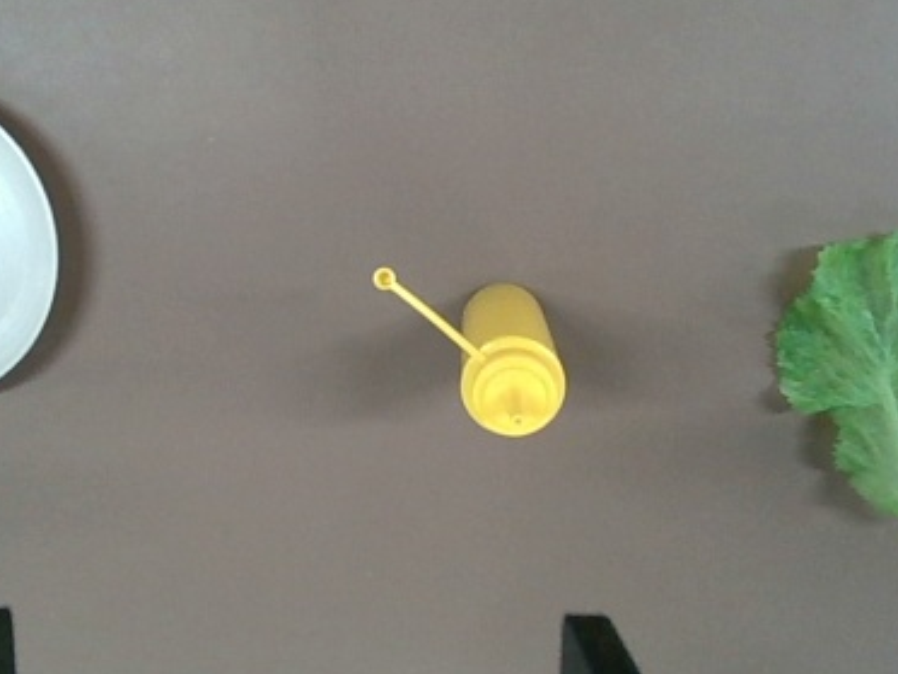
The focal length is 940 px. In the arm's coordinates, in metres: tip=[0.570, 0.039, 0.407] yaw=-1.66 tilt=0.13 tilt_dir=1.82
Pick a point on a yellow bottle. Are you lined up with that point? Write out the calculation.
Yellow bottle: pixel (510, 375)
Where the gripper would land: (416, 287)
Gap right in the picture ≈ 0.049 m
Gap up in the picture ≈ -0.018 m
Picture right, in the arm's axes = (cos(yaw), sin(yaw)) = (cos(-1.66), sin(-1.66)) = (-0.089, -0.996)
Picture up, in the arm's axes = (-sin(yaw), cos(yaw)) = (0.996, -0.089)
Move = gap right × picture right + gap up × picture up = 0.049 × (-0.089, -0.996) + (-0.018) × (0.996, -0.089) = (-0.022, -0.047) m
Target = tip + move = (0.570, 0.039) + (-0.022, -0.047) = (0.548, -0.008) m
Length of the move = √((-0.022)² + (-0.047)²) = 0.052 m
Lined up (within 0.02 m)? 0.052 ≥ 0.02, so no
